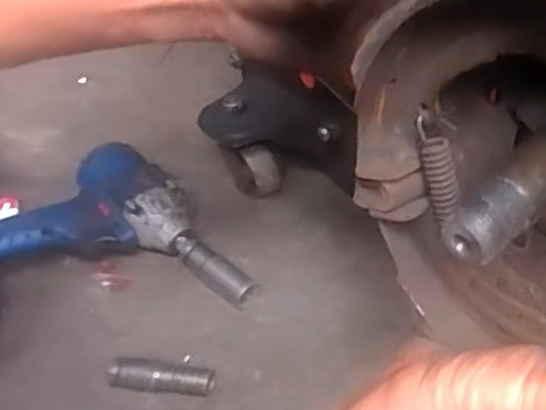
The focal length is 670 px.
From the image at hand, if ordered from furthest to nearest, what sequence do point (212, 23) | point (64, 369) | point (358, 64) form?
1. point (64, 369)
2. point (212, 23)
3. point (358, 64)

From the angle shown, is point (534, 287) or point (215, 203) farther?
point (215, 203)

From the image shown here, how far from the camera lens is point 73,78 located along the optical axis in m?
0.890

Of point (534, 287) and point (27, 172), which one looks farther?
point (27, 172)

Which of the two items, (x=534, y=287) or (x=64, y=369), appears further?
(x=64, y=369)

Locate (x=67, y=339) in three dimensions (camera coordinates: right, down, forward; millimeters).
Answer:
(-157, 104, 618)

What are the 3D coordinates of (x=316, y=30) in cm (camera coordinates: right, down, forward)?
(1.7, -7.0, 26.6)

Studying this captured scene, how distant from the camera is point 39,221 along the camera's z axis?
63.4 centimetres

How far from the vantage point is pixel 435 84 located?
0.223 metres

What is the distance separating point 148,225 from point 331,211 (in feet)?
0.543

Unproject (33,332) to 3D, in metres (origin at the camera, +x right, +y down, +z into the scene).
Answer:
(-0.186, 0.099, 0.628)

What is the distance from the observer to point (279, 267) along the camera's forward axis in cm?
63.4

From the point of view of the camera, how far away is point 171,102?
0.852m

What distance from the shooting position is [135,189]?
64.5 centimetres

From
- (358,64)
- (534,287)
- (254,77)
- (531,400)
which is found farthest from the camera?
(254,77)

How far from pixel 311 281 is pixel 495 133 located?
0.396 metres

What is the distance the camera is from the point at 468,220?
188 millimetres

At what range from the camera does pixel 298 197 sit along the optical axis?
26.96 inches

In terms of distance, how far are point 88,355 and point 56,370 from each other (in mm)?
24

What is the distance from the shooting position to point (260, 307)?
605 millimetres

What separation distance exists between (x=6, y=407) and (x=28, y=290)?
107mm

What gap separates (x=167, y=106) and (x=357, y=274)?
0.353m

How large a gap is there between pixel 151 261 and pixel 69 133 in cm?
23.5
